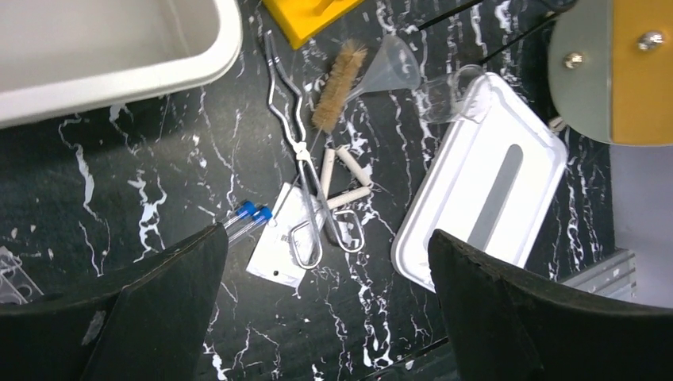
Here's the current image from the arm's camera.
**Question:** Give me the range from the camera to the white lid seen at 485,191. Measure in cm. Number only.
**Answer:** 45.1

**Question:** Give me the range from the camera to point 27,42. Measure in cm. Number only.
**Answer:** 25.7

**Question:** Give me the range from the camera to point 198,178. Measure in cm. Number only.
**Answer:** 31.7

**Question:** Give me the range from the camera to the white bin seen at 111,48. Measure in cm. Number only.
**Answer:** 27.9

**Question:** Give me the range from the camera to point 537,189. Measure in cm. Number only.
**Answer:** 49.3

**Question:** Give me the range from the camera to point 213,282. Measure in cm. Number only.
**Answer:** 13.3

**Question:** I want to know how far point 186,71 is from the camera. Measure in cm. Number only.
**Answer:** 17.4

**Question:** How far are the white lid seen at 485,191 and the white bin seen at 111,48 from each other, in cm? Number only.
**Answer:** 43.8

